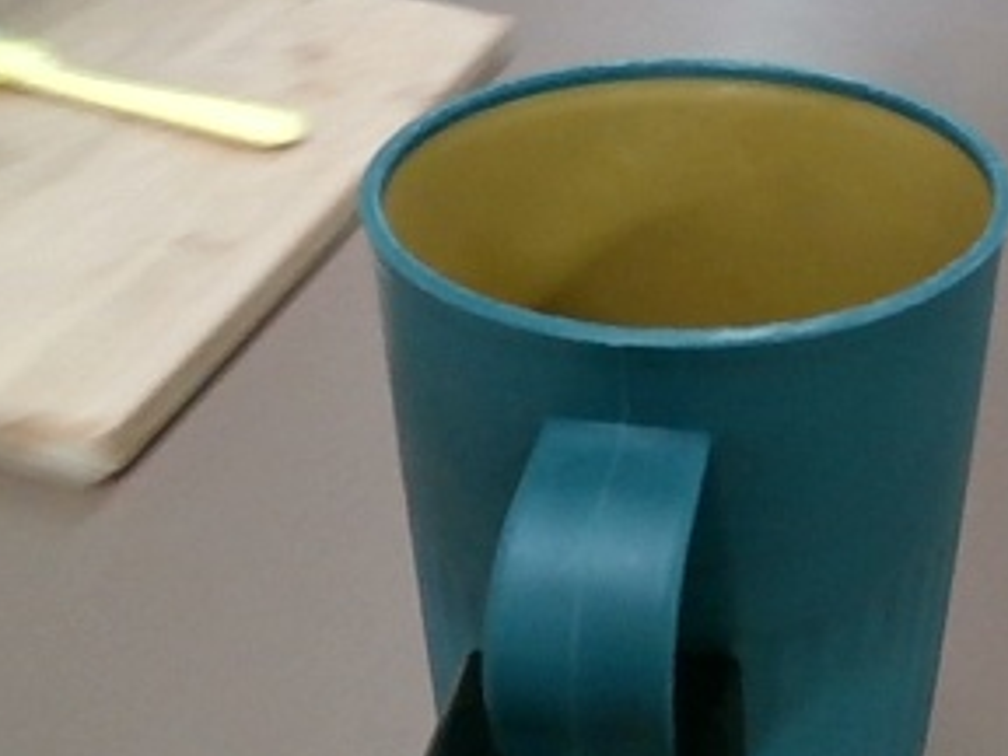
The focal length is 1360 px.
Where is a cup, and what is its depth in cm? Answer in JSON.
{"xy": [684, 292], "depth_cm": 19.9}
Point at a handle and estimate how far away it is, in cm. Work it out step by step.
Position in the image: (589, 565)
Edge pixels: (496, 726), (674, 740)
Size in the image = sqrt((674 - 496)^2 + (740 - 726)^2) = 179 px
True size ≈ 1.7 cm
Depth = focal length * true size / size in the image = 1360 * 1.7 / 179 = 12.9 cm
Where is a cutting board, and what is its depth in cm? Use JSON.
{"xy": [54, 274], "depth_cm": 41.8}
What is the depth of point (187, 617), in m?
0.333
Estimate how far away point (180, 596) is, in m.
0.338
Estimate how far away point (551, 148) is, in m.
0.189
